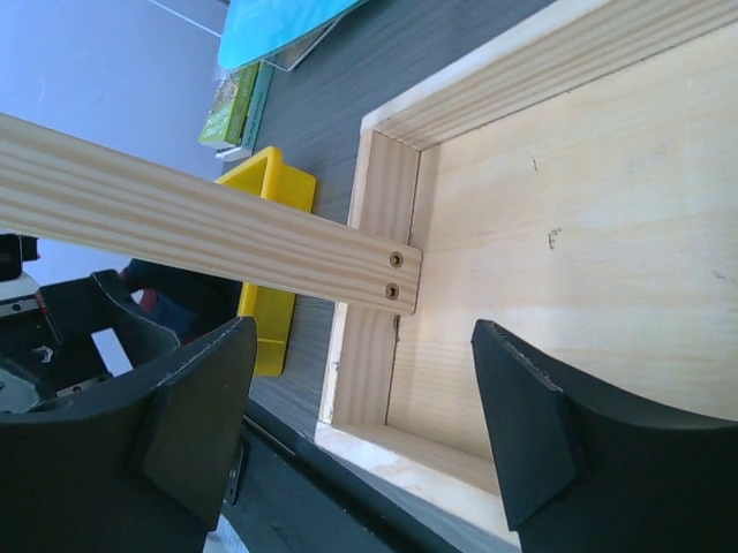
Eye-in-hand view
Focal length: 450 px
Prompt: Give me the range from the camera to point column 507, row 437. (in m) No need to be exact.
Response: about 0.12 metres

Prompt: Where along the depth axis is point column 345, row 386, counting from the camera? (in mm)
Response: about 298 millimetres

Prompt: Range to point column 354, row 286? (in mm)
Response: about 288 millimetres

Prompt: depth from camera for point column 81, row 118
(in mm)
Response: about 747 millimetres

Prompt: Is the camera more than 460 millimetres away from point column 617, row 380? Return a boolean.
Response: false

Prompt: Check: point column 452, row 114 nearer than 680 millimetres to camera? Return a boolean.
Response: true

